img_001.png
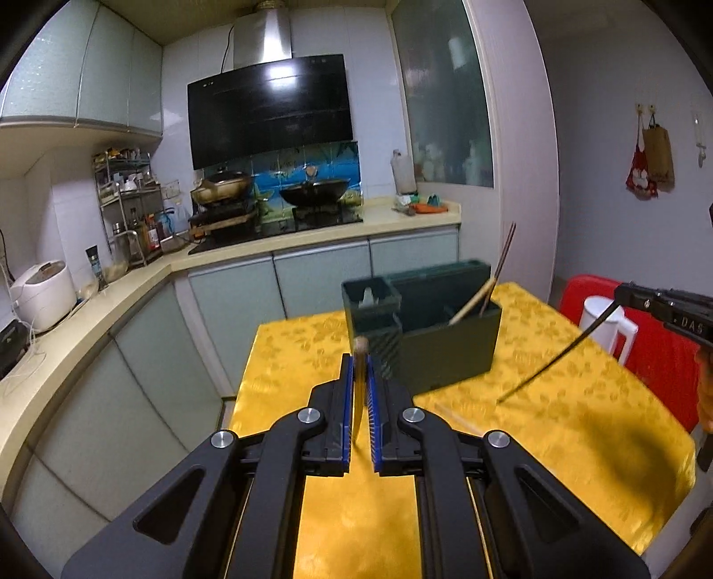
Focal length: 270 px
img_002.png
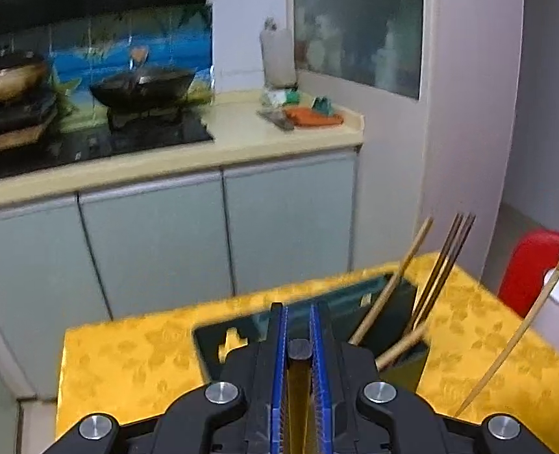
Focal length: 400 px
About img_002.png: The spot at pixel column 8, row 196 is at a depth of 795 mm.
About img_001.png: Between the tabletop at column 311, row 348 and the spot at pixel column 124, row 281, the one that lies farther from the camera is the spot at pixel column 124, row 281.
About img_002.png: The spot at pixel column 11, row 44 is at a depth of 1056 mm.
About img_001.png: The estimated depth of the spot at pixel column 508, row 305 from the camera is 557 mm.
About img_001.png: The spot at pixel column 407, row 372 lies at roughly 343 mm from the camera.
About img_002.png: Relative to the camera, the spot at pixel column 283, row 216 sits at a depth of 1098 mm.
